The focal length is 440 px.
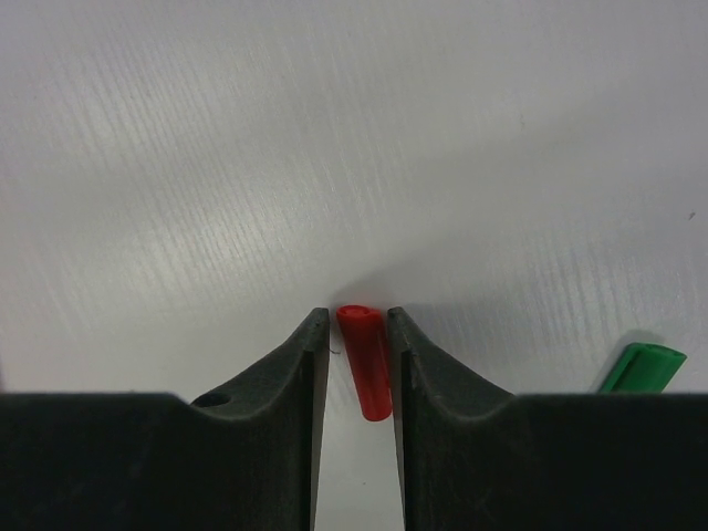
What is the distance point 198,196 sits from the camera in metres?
0.148

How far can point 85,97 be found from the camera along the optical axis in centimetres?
14.3

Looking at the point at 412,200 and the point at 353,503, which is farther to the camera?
the point at 353,503

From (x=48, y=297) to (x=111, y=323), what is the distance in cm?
2.6

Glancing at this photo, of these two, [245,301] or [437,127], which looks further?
[245,301]

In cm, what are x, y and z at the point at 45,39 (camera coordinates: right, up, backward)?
(-10.3, 7.6, -14.0)

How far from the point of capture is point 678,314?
0.460ft

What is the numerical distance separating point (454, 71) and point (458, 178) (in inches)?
1.25

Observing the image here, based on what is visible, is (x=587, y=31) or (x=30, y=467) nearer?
(x=30, y=467)

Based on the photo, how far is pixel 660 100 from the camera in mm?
126

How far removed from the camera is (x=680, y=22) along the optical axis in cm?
12.1

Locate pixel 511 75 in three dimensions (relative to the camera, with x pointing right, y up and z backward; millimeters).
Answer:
(45, 58, -128)

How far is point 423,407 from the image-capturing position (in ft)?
0.217

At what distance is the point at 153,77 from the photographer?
140 millimetres

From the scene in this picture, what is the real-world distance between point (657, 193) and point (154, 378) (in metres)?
0.187

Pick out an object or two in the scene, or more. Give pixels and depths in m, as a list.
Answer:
- red cap [365,360]: 0.147 m
- green cap [638,368]: 0.139 m

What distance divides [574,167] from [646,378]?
0.234 feet

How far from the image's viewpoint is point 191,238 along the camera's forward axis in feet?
0.497
